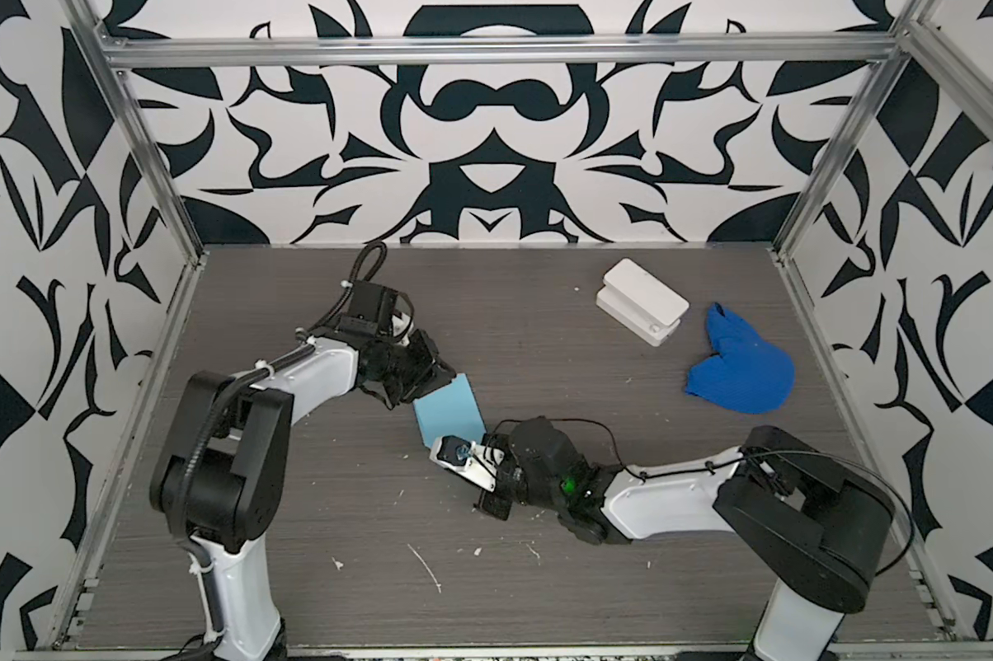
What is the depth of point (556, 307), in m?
1.156
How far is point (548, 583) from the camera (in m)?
0.839
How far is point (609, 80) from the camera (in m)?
1.027
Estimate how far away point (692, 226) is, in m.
1.258
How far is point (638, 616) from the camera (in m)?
0.817
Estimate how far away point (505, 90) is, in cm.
103.2
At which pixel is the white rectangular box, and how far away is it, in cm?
(643, 304), 107.1 cm
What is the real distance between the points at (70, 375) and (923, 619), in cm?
122.1
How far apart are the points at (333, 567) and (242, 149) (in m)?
0.717
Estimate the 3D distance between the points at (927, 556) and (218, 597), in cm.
96.7
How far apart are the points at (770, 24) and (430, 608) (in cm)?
98.3
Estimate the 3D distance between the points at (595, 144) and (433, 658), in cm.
85.5
